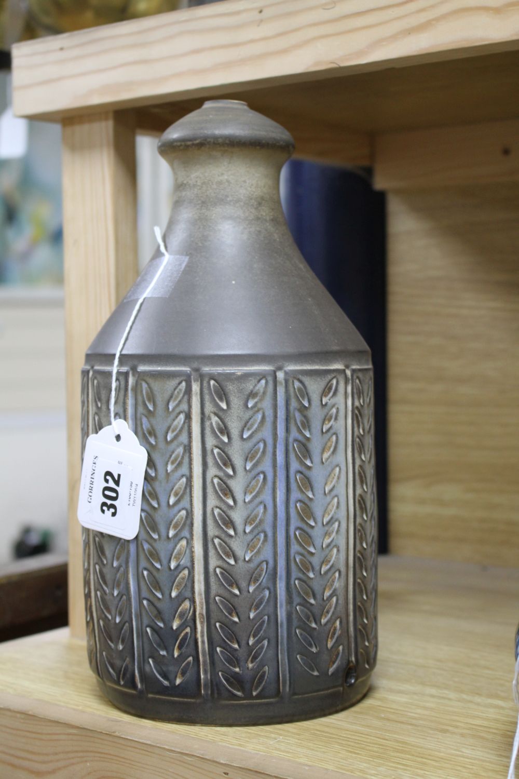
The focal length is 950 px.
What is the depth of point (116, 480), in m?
0.658
